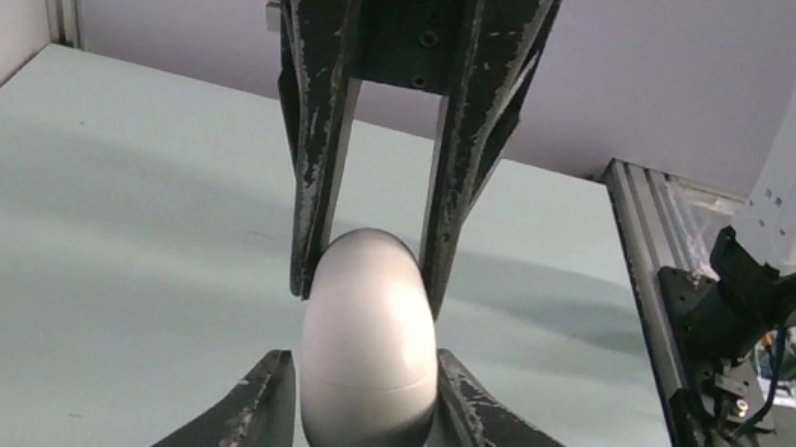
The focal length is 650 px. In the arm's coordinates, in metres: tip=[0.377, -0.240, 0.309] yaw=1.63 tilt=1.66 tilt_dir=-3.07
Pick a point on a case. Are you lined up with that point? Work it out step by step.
Case: pixel (370, 355)
Spot straight below the gripper: (358, 362)
Offset right in the picture ≈ -0.003 m
Offset up in the picture ≈ -0.022 m
Picture right, in the arm's axes = (cos(yaw), sin(yaw)) = (cos(1.63), sin(1.63)) = (-0.059, 0.998)
Picture up, in the arm's axes = (-sin(yaw), cos(yaw)) = (-0.998, -0.059)
Move = offset right × picture right + offset up × picture up = -0.003 × (-0.059, 0.998) + (-0.022) × (-0.998, -0.059) = (0.022, -0.002) m
Goal = tip + move = (0.377, -0.240) + (0.022, -0.002) = (0.399, -0.242) m
Length of the move = √(0.022² + (-0.002)²) = 0.022 m
Lined up (within 0.02 m)? 0.022 ≥ 0.02, so no
